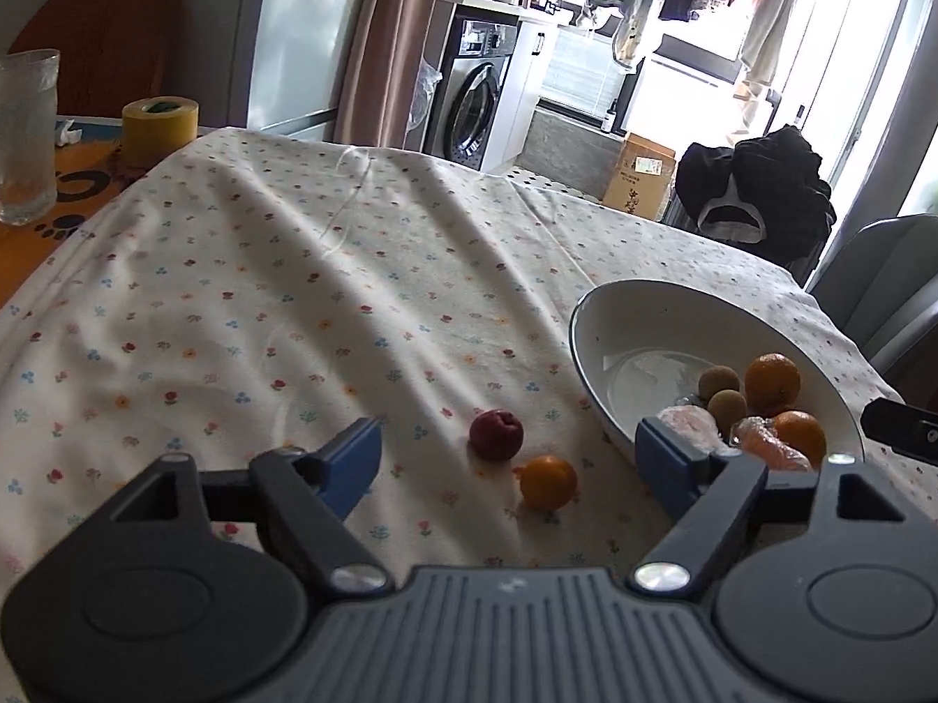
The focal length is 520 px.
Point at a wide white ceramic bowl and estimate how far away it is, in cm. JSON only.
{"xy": [657, 305], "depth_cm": 35.4}
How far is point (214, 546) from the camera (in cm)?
5.9
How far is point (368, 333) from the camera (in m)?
0.274
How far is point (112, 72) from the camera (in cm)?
70.2
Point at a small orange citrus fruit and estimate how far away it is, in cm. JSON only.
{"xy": [549, 482], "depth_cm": 21.7}
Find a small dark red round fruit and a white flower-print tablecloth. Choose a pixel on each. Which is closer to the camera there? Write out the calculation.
Small dark red round fruit: pixel (494, 433), depth ≈ 23.3 cm
White flower-print tablecloth: pixel (252, 284), depth ≈ 29.4 cm
Depths: 23.3 < 29.4
Closer to the camera: small dark red round fruit
